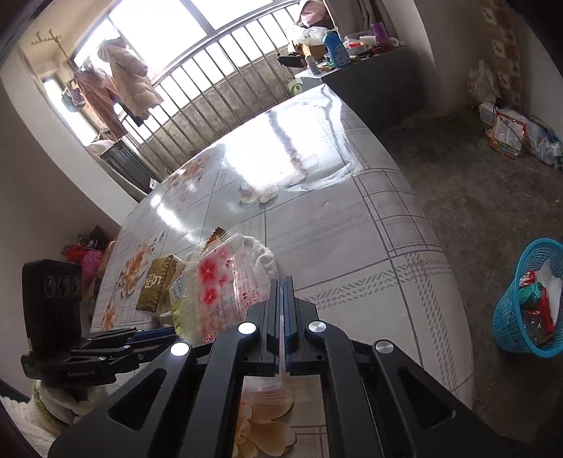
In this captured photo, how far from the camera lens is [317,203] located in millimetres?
203

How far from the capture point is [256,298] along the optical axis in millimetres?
139

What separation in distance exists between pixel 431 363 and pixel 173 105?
8.474ft

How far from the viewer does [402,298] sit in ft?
0.379

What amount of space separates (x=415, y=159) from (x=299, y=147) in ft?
2.520

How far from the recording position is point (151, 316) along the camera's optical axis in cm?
21.8

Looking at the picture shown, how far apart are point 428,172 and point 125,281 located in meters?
1.024

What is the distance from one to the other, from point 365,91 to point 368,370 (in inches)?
43.51

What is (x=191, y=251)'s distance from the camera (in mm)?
266

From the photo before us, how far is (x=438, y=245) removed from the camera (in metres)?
0.137

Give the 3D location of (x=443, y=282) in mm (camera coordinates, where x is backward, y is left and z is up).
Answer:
(-113, -111, -33)

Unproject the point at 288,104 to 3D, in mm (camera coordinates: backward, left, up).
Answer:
(-413, -19, 282)

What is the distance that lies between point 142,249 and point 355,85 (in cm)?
102.9

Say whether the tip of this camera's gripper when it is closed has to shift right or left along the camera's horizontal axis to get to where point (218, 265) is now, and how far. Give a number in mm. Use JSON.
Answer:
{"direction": "left", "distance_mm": 51}

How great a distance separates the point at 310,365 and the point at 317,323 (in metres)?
0.018

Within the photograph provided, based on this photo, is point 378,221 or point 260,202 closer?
point 378,221

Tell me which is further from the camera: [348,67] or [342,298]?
[348,67]

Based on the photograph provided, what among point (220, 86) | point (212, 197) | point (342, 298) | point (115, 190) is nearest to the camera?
point (342, 298)

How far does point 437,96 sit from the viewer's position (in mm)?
777

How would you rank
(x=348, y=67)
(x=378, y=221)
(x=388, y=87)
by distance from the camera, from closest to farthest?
(x=378, y=221) → (x=348, y=67) → (x=388, y=87)

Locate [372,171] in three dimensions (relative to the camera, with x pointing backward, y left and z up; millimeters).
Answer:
(-194, -92, 61)

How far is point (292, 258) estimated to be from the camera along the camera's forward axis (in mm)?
179

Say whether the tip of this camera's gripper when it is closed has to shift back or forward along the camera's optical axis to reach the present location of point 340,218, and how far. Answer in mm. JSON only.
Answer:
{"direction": "forward", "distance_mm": 49}

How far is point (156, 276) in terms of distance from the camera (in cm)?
21.9

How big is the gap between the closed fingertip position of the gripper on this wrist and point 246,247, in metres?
0.065

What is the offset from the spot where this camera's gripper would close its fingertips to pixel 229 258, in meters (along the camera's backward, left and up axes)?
(-0.040, 0.041, 0.016)
